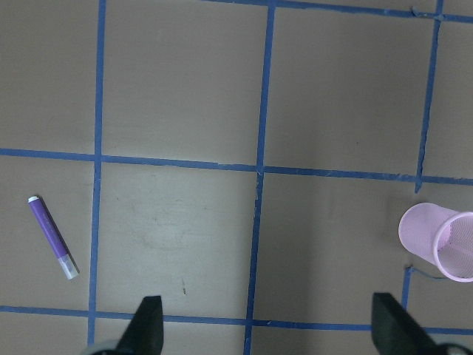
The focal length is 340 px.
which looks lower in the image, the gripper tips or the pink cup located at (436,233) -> The gripper tips
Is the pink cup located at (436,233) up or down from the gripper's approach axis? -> Down
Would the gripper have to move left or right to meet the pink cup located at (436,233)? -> Right
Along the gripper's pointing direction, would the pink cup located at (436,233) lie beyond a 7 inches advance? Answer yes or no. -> Yes
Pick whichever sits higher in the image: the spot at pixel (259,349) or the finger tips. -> The finger tips
